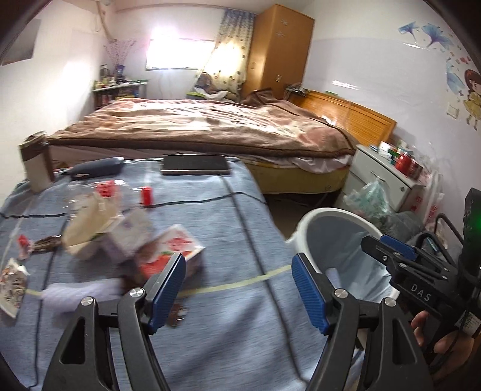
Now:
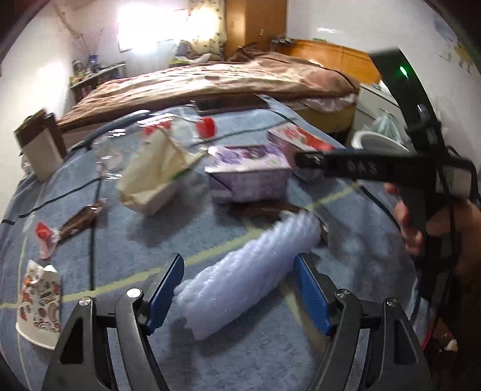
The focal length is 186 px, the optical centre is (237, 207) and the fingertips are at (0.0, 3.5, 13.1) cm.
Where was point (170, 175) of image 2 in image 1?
[92, 239]
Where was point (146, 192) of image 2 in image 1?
[78, 245]
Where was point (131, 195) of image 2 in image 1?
[69, 245]
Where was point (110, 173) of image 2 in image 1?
[74, 214]
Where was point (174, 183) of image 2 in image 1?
[92, 243]
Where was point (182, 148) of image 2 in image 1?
[109, 215]
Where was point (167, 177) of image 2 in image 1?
[89, 238]
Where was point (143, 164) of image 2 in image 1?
[80, 223]
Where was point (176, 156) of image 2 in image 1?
[101, 222]
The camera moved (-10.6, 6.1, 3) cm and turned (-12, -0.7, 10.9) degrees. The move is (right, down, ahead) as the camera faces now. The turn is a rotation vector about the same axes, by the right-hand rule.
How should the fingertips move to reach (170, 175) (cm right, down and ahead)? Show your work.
Same point in image 1: (92, 239)
Lens distortion: too large to triangulate
Depth ≈ 15.1 cm
Right of the camera ≈ -5.8 cm
Down from the camera ≈ -2.8 cm
From the fingertips = (right, down, depth) − fingertips = (-5.8, -2.8, 15.1) − (0.0, 3.5, 13.1) = (-5.8, -6.3, 2.0) cm
Between the fingers? no
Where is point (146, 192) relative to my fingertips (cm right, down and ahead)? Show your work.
Same point in image 1: (78, 245)
Lens distortion: too large to triangulate
Depth ≈ 14.1 cm
Right of the camera ≈ -7.6 cm
Down from the camera ≈ -1.3 cm
From the fingertips = (right, down, depth) − fingertips = (-7.6, -1.3, 14.1) − (0.0, 3.5, 13.1) = (-7.6, -4.8, 1.0) cm
Between the fingers? no
